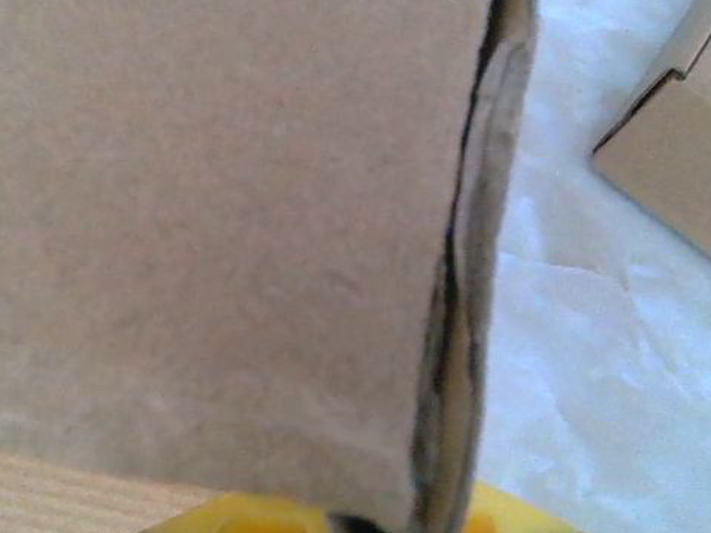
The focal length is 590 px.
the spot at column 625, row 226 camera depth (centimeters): 22
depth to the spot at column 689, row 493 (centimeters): 19
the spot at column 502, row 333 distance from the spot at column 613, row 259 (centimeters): 5
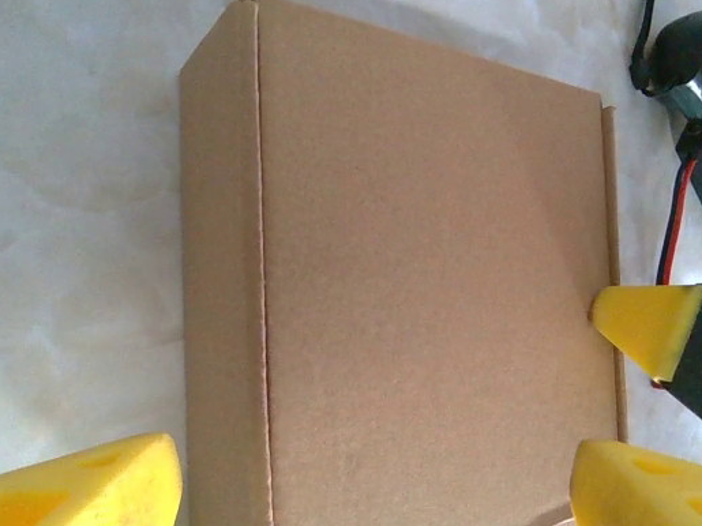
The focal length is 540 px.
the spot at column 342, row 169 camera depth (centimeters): 14
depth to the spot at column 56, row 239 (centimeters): 15
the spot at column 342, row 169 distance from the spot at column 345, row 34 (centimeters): 4
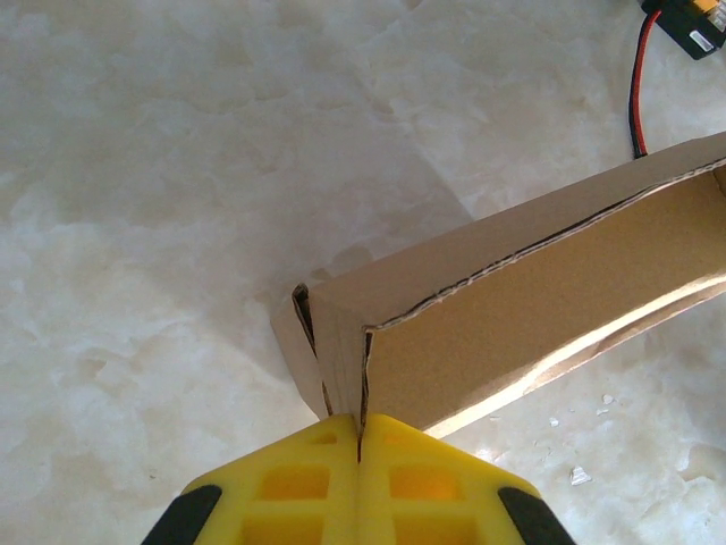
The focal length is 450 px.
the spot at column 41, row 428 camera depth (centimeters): 23
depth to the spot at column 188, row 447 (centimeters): 25
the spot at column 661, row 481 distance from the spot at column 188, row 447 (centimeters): 33
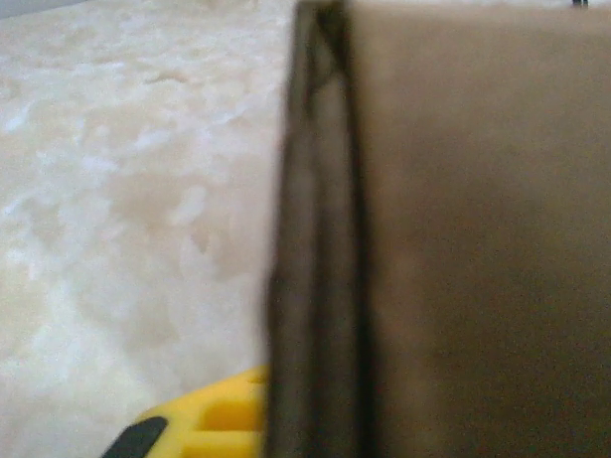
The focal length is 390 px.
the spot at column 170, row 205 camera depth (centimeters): 21
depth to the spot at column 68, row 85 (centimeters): 26
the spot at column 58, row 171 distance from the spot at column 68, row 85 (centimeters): 7
